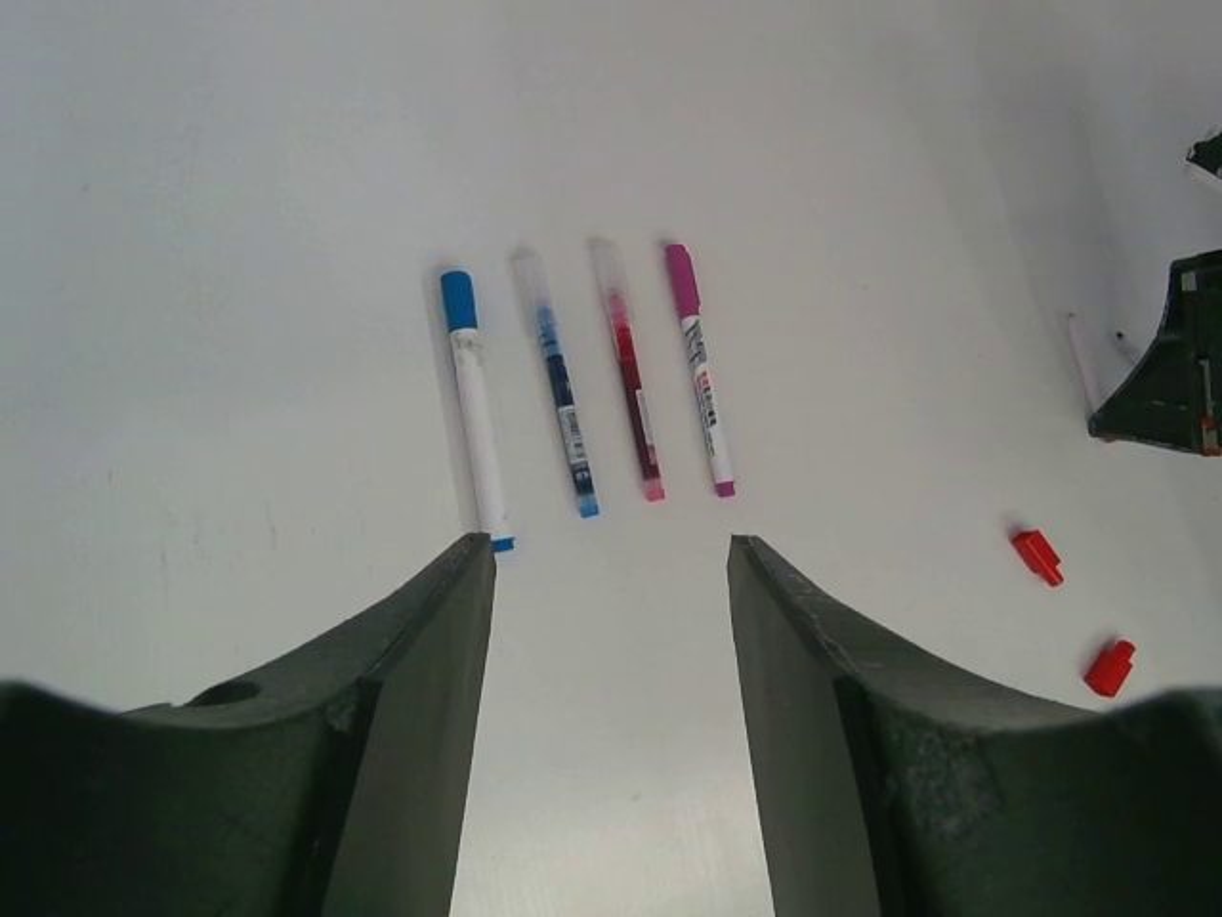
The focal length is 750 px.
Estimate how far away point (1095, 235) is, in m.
0.483
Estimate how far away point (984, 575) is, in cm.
42.4
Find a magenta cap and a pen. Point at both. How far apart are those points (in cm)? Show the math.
Magenta cap: at (680, 268), depth ~ 40.9 cm
Pen: at (527, 266), depth ~ 39.9 cm
Offset across the image ~ 8.3 cm
Depth offset = 40.9 - 39.9 = 1.0 cm
Total distance = sqrt(offset across the image**2 + depth offset**2) = sqrt(8.3**2 + 1.0**2) = 8.4 cm
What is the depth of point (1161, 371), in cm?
40.0
